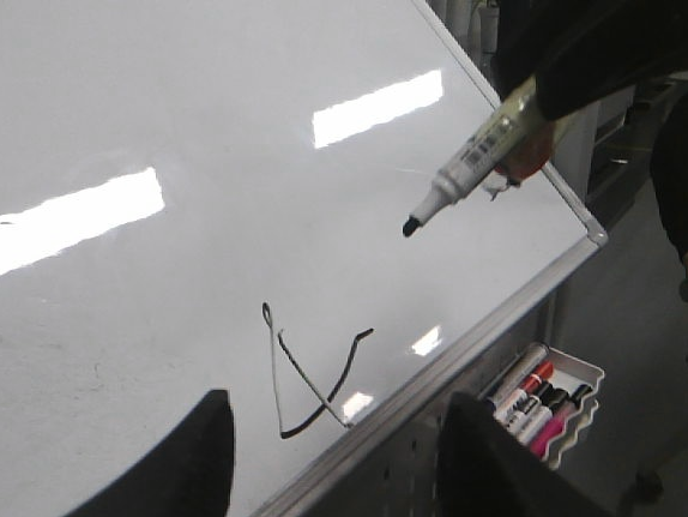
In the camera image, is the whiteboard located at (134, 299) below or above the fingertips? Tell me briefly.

The whiteboard located at (134, 299) appears above the fingertips in the camera image.

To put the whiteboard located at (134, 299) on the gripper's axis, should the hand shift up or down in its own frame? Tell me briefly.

The gripper should go down.

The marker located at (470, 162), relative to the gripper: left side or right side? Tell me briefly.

Right, judging by the image.

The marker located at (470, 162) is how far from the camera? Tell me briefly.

Looks like 21.7 cm.

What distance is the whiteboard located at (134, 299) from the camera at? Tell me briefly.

Around 33.1 cm.

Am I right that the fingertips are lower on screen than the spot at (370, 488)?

No.

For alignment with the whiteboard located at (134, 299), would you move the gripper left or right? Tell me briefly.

It's left for the whiteboard located at (134, 299).

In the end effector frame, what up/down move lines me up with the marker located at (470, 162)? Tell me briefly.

That's 3.0 cm up, gripper frame.

